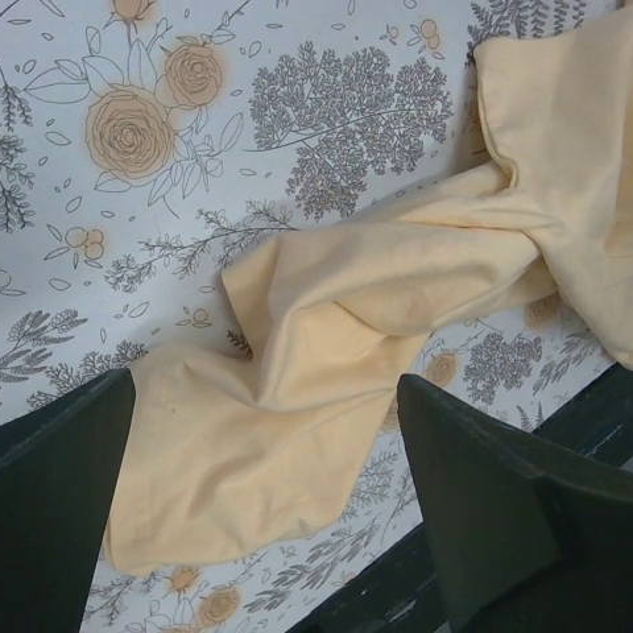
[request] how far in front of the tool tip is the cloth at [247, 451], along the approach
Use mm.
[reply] About 43 mm.
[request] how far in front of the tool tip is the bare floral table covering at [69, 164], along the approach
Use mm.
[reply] About 112 mm.
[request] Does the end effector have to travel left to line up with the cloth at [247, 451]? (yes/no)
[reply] Yes.
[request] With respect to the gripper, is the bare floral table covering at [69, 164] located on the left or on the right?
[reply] I'd say left.
